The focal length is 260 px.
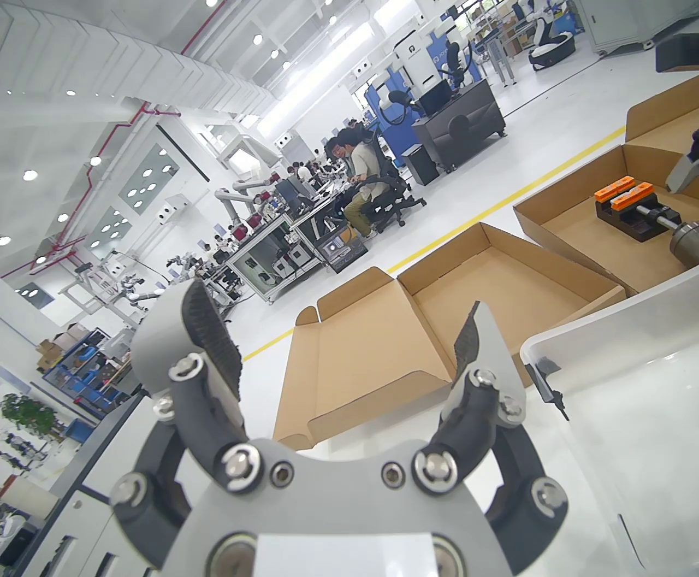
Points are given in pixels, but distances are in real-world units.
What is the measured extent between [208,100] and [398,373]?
7.011 meters

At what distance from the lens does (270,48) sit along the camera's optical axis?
18.366 feet

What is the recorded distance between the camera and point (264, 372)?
2.344 m

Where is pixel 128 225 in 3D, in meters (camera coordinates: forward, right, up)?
(6.750, -5.694, 1.785)

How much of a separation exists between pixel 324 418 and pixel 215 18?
6562 millimetres

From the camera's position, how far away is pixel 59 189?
5082mm

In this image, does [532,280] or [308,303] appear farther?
[308,303]

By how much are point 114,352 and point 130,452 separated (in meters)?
4.368

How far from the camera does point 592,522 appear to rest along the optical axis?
0.647 ft

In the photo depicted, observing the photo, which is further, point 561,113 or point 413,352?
point 561,113

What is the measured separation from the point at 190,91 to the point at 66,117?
2.113m

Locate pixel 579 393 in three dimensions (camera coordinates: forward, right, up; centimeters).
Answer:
(27.6, 26.9, -11.3)

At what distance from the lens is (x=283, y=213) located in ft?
10.747

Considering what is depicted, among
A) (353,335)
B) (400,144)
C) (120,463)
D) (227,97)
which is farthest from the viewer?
(227,97)

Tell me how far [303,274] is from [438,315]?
11.293 ft

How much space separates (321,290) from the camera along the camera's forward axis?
2.974 metres

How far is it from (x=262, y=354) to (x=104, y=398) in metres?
3.410

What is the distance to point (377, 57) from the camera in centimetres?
617.6

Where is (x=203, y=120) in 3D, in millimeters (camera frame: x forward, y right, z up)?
(5967, -3251, 4077)

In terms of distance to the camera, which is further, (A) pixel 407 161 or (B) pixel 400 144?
(B) pixel 400 144

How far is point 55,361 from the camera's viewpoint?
13.610 feet

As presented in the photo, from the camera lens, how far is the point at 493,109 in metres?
2.745

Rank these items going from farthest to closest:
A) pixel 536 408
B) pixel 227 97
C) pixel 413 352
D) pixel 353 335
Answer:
pixel 227 97
pixel 353 335
pixel 413 352
pixel 536 408
